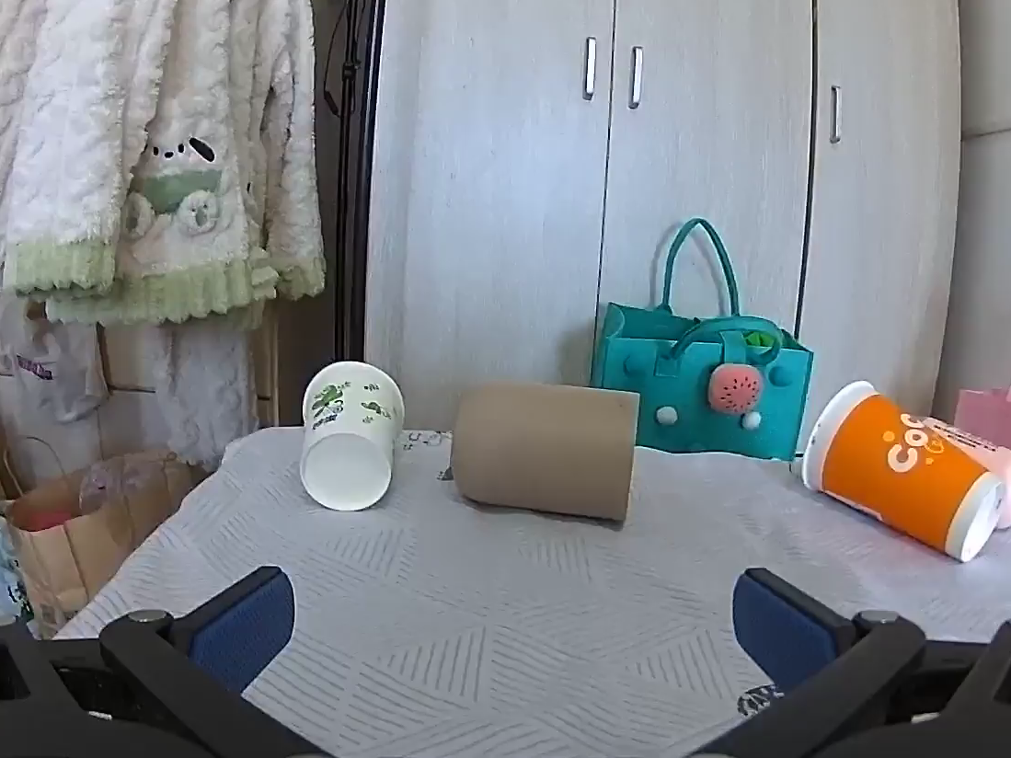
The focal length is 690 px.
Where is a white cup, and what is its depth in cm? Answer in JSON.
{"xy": [351, 404], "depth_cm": 39.6}
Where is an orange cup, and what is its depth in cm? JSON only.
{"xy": [867, 453], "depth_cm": 41.0}
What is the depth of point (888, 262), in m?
1.06
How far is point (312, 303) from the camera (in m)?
1.24
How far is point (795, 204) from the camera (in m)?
1.02
